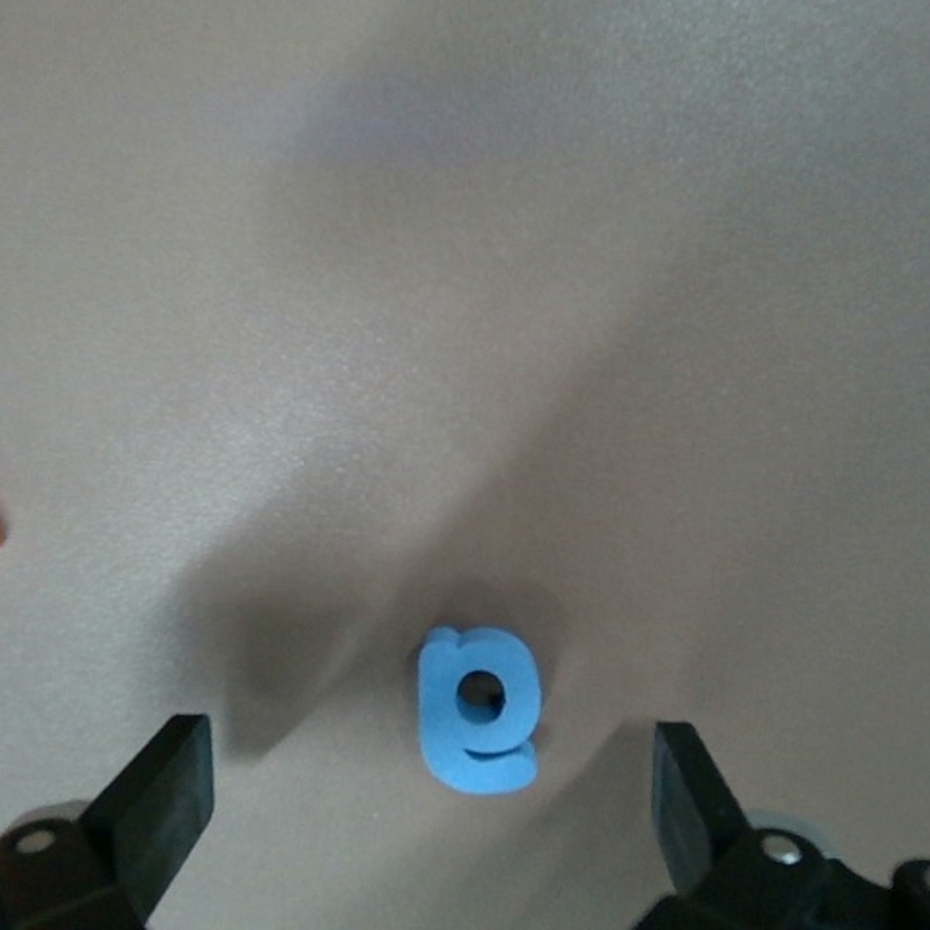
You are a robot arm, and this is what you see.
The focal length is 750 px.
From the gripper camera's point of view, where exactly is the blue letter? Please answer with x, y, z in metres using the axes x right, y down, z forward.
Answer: (-0.001, 0.054, 0.148)
